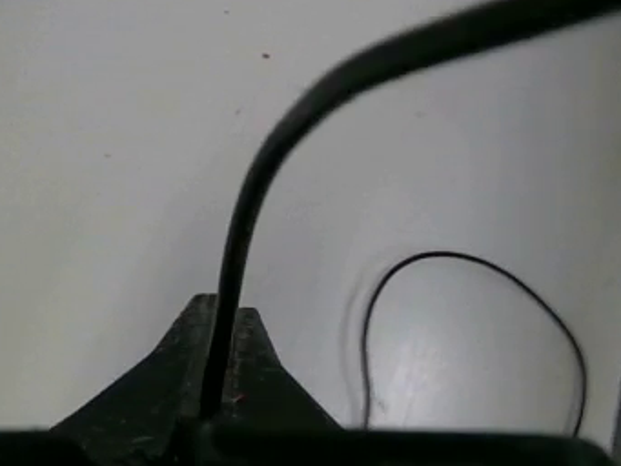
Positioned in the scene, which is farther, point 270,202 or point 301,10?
point 301,10

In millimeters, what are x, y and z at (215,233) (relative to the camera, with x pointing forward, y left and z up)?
(305, 41, 0)

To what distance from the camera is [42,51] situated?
30.9cm

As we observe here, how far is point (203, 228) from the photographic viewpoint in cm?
30.4

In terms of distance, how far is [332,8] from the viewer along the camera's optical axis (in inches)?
14.58

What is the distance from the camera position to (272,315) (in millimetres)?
301

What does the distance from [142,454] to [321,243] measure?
25.1 cm

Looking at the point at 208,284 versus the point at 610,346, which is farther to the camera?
the point at 610,346

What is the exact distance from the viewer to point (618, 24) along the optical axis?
1.430 ft

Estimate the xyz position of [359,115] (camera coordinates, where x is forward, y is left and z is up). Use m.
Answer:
(0.352, -0.023, 0.057)

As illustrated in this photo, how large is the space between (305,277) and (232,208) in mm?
44

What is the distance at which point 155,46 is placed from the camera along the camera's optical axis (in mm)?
328

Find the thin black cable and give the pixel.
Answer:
[263, 172]

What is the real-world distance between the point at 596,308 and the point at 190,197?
0.668 feet

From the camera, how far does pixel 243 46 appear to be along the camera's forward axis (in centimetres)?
34.4

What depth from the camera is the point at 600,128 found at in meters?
0.402

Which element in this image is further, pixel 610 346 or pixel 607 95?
pixel 607 95

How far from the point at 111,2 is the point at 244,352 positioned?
10.41 inches
